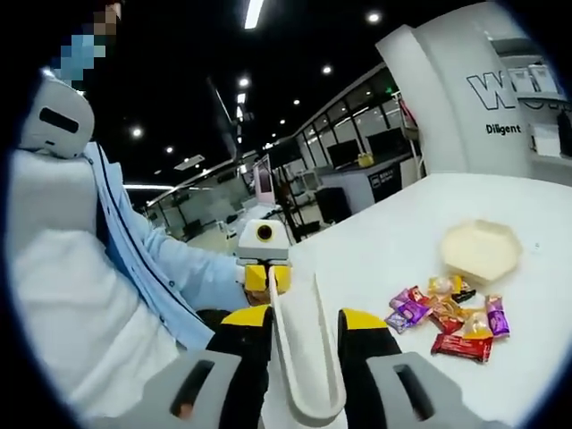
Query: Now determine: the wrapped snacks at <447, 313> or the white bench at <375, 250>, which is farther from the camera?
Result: The farther one is the white bench.
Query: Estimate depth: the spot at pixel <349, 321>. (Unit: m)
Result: Roughly 0.09 metres.
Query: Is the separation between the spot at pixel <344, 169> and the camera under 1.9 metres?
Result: no
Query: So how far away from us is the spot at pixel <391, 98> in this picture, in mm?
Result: That's 2643 millimetres.
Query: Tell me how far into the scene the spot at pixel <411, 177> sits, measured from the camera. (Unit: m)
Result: It's about 2.18 metres away.
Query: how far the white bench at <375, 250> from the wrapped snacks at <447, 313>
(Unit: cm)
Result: Estimated: 29 centimetres.
